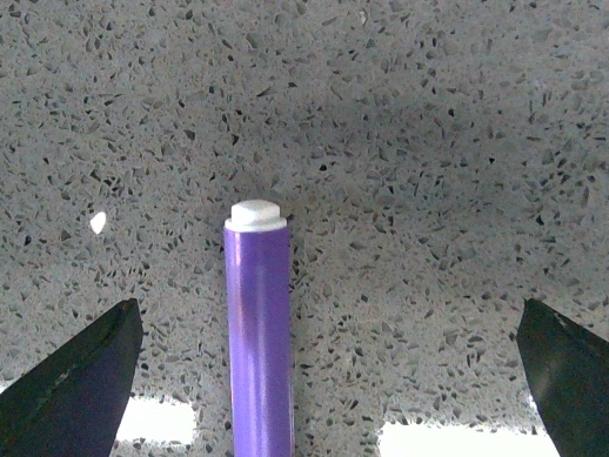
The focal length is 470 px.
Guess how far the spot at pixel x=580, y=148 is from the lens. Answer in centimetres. The spot at pixel x=580, y=148 sits about 12.0cm away.
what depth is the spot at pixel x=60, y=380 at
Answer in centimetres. 7.1cm from the camera.
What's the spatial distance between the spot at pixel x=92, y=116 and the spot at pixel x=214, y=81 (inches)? Just about 1.4in.
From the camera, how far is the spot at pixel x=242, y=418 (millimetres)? 123mm from the camera.
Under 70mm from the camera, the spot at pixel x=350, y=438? No
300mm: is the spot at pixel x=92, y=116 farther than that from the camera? No
